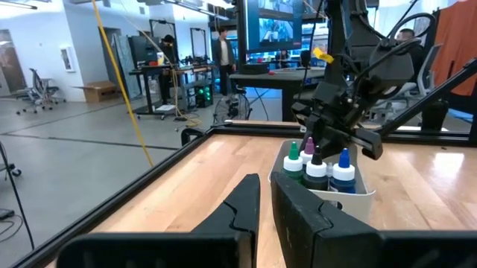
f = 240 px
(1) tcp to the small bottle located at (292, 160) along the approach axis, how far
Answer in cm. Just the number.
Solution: 22.4
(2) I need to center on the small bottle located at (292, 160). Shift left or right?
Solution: right
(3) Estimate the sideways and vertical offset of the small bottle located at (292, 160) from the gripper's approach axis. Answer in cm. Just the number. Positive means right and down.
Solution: (6.5, 9.7)
